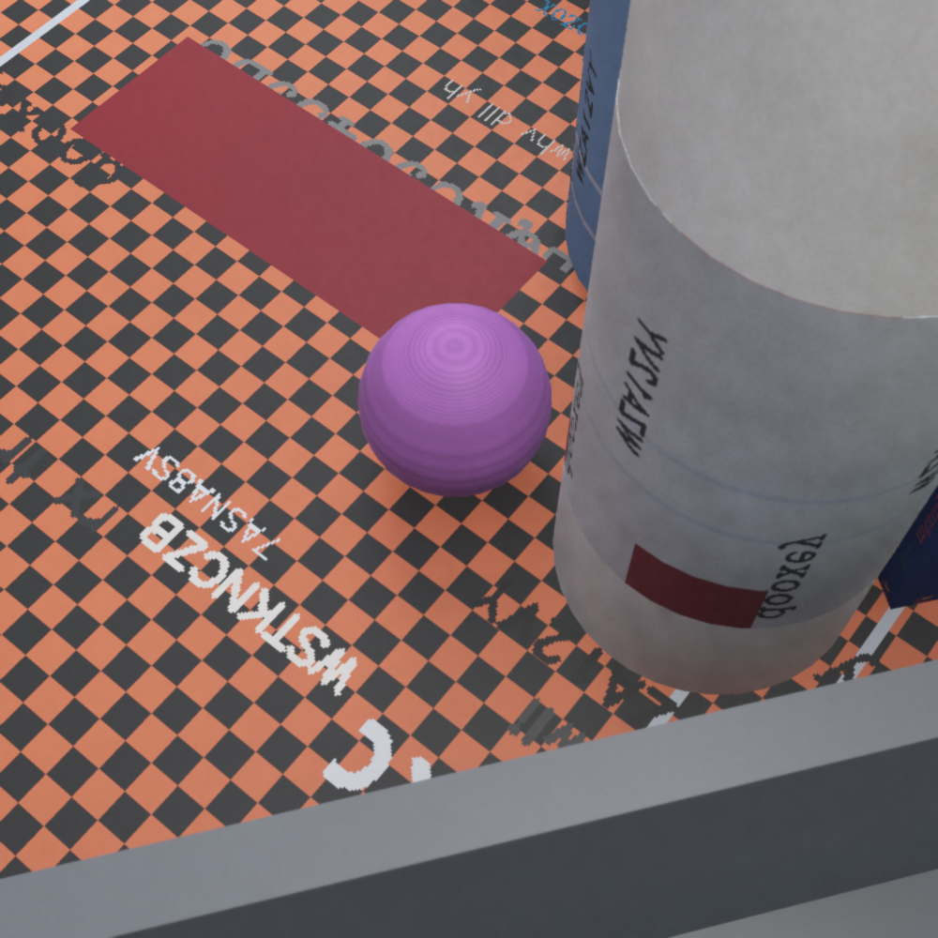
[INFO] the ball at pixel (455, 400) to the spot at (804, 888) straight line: 127 mm
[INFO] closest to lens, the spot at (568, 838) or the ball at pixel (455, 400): The spot at (568, 838)
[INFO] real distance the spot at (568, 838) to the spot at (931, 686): 56 mm
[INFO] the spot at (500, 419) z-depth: 310 mm
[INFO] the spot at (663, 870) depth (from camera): 225 mm
